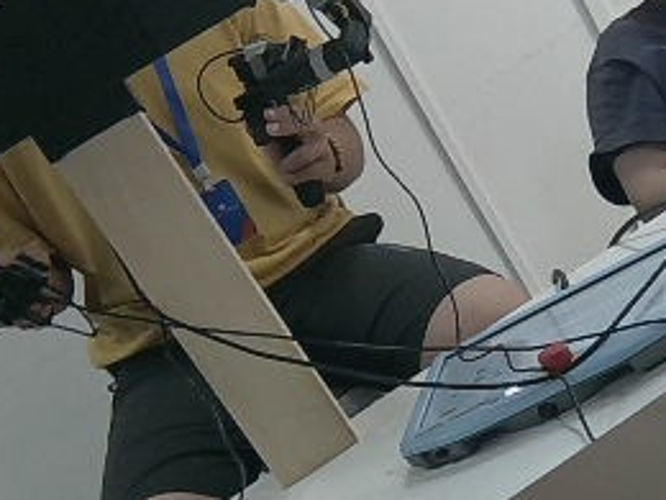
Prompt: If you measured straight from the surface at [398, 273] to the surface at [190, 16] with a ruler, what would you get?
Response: 0.47 m

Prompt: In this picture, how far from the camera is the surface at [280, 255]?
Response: 1.66 m

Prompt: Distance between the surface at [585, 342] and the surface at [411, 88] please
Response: 1.56 m

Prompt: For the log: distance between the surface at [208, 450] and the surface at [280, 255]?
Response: 0.33 m

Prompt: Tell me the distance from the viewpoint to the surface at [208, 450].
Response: 1.45 m

